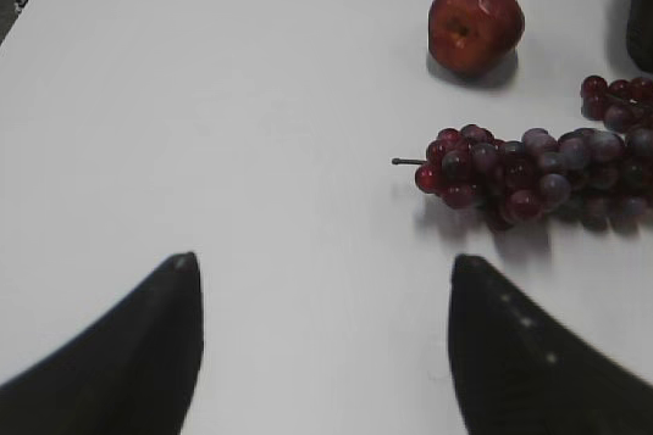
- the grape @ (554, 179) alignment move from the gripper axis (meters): right: 0.15; down: 0.08
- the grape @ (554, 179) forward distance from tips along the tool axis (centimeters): 23
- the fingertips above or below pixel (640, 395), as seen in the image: above
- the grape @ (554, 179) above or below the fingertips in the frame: above
